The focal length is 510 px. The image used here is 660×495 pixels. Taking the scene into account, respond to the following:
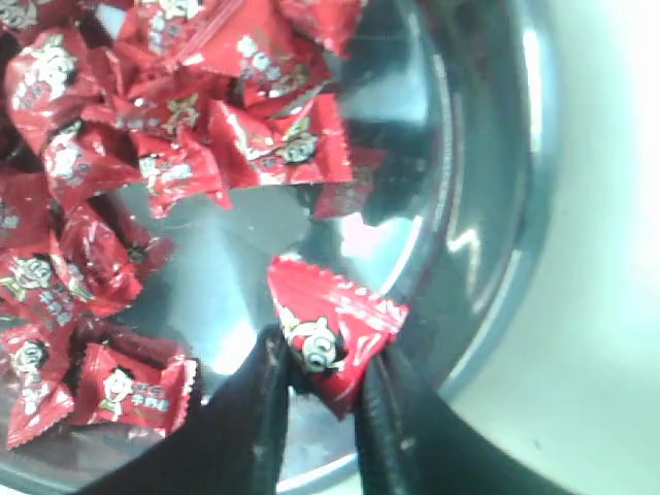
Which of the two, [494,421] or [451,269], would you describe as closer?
[451,269]

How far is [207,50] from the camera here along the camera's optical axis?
5.45 inches

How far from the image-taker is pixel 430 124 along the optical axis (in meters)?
0.160

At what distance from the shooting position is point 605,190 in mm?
168

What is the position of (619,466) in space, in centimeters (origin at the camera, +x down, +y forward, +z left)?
(9.9, 21.1, -12.0)

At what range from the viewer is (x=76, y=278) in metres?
0.167

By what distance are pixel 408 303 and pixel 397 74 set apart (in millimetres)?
77

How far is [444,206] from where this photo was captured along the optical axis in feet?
0.547

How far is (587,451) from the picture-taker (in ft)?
0.685

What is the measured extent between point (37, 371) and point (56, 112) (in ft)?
0.317

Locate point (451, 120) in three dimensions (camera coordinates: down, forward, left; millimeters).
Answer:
(-33, 157, -38)

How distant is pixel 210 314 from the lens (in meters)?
0.192

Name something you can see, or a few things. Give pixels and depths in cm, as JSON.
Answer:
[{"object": "steel bowl", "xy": [485, 197], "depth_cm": 14.7}, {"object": "red candies", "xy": [156, 124], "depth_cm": 14.8}, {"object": "single candy", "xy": [335, 325], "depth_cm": 9.8}]

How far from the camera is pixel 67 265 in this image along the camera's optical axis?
16.6cm

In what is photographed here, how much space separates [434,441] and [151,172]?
11.7 cm

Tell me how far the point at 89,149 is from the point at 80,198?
0.062 ft

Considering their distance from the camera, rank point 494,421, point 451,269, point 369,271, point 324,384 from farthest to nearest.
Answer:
point 494,421 → point 369,271 → point 451,269 → point 324,384

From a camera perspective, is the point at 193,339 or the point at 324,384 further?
the point at 193,339
